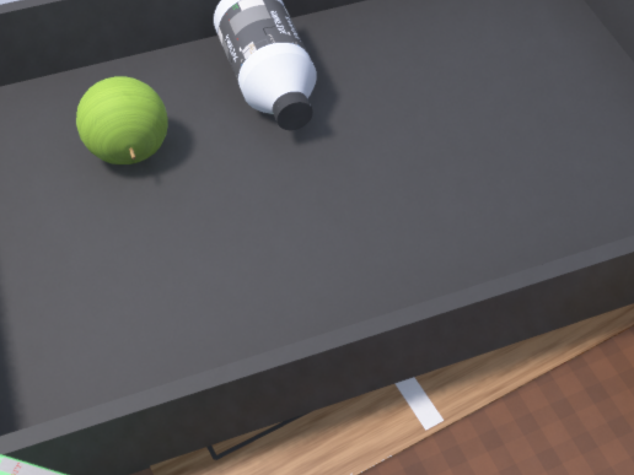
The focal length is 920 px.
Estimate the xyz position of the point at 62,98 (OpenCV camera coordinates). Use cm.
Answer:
(-21.7, -11.8, 80.1)

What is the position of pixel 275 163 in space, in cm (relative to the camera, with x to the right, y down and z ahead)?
(-3.3, -6.0, 74.6)

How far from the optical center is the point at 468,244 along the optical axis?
0.69 meters

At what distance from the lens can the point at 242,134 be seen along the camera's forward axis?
0.77 metres

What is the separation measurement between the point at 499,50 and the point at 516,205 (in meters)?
0.18

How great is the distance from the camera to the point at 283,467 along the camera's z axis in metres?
0.59

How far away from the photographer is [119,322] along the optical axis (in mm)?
660

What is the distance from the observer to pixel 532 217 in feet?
2.30

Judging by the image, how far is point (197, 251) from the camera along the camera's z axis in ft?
2.28

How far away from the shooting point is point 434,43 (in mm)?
827

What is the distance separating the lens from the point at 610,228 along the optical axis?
27.18 inches

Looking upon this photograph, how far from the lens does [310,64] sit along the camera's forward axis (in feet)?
2.45

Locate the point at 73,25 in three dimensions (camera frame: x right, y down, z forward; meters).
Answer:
(-0.204, -0.178, 0.789)
